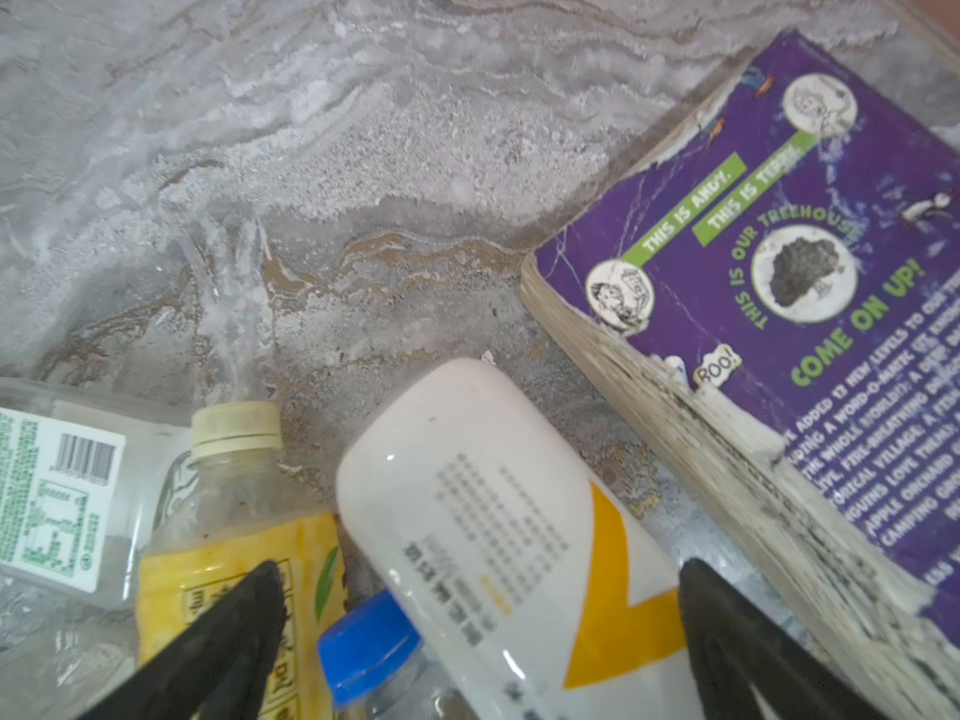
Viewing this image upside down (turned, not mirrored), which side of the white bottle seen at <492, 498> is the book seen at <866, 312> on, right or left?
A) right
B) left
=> B
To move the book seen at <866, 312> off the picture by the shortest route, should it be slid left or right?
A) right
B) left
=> A
